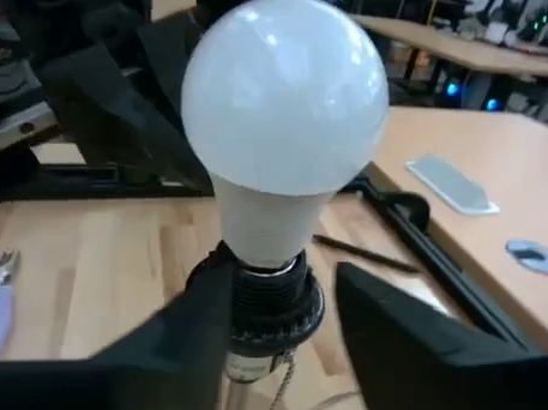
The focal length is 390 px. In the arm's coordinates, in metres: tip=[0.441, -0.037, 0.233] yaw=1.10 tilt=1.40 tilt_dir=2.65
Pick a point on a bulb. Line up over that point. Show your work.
Bulb: pixel (284, 101)
Spot straight below the gripper: (295, 279)
Offset right in the picture ~ -0.010 m
Offset up in the picture ~ 0.004 m
Picture right, in the arm's axes = (cos(yaw), sin(yaw)) = (cos(1.10), sin(1.10)) = (0.454, 0.891)
Picture up, in the arm's axes = (-sin(yaw), cos(yaw)) = (-0.891, 0.454)
Move = offset right * picture right + offset up * picture up = -0.010 * (0.454, 0.891) + 0.004 * (-0.891, 0.454) = (-0.008, -0.007) m
New position = tip + move = (0.441, -0.037) + (-0.008, -0.007) = (0.433, -0.044) m
Distance to move = sqrt((-0.008)**2 + (-0.007)**2) = 0.011 m
Lined up already (within 0.02 m)? 0.011 < 0.02, so yes
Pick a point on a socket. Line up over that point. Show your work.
Socket: pixel (272, 305)
Spot straight below the gripper: (295, 279)
Offset right in the picture ~ -0.002 m
Offset up in the picture ~ 0.016 m, after correcting for the viewing angle (in raw pixels, the point is below the landing spot)
Picture right, in the arm's axes = (cos(yaw), sin(yaw)) = (cos(1.10), sin(1.10)) = (0.454, 0.891)
Picture up, in the arm's axes = (-sin(yaw), cos(yaw)) = (-0.891, 0.454)
Move = offset right * picture right + offset up * picture up = -0.002 * (0.454, 0.891) + 0.016 * (-0.891, 0.454) = (-0.015, 0.005) m
New position = tip + move = (0.441, -0.037) + (-0.015, 0.005) = (0.426, -0.032) m
Distance to move = sqrt((-0.015)**2 + 0.005**2) = 0.016 m
Lined up already (within 0.02 m)? 0.016 < 0.02, so yes
